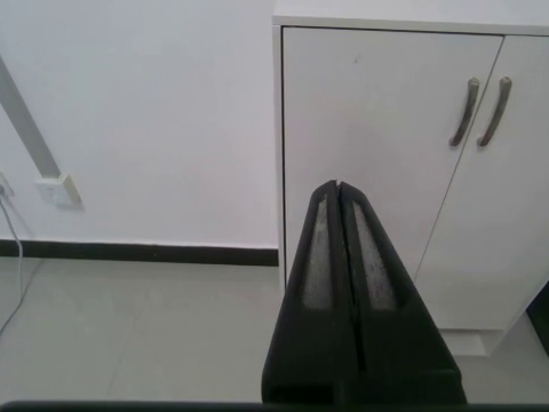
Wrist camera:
Please tell me whether point column 331, row 71 or point column 548, row 214 is farther from the camera.
=> point column 548, row 214
Please tell me whether point column 405, row 147 or point column 240, row 195 is farther from the camera.
=> point column 240, row 195
Please tell me whether point column 541, row 26 or point column 501, row 364 is farther from the camera.
=> point column 501, row 364
How far does the camera sit from point column 276, row 258?
=> about 1.016 metres
In three-dimensional space, how far apart are point column 541, row 26 and point column 240, row 195?
=> about 0.655 metres
